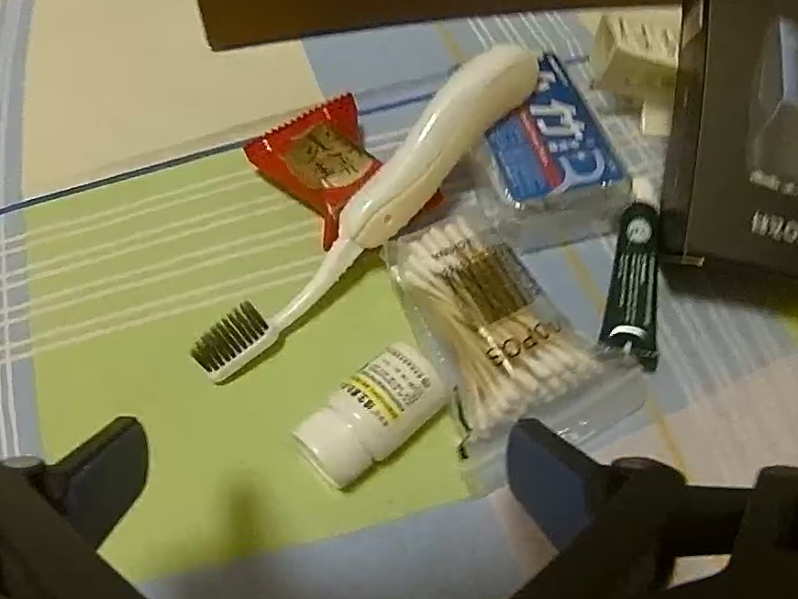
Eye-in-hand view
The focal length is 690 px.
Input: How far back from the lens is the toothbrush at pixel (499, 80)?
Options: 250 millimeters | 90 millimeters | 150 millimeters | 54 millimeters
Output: 250 millimeters
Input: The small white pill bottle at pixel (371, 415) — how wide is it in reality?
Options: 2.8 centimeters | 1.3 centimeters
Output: 2.8 centimeters
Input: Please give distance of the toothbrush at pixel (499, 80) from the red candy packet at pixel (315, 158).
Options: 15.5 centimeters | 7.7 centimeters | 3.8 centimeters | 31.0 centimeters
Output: 7.7 centimeters
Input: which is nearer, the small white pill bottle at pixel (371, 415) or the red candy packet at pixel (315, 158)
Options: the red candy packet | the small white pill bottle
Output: the small white pill bottle
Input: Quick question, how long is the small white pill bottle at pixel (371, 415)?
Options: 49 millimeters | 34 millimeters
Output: 49 millimeters
